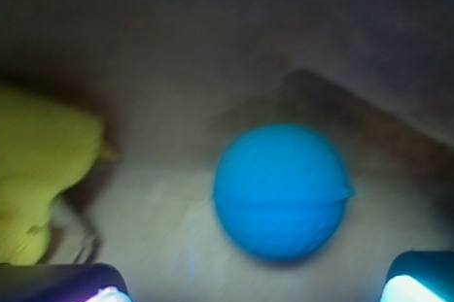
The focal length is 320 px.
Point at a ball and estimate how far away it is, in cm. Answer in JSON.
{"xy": [283, 189], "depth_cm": 8.1}
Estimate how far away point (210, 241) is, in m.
0.11
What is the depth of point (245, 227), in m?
0.08
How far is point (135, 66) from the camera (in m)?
0.10
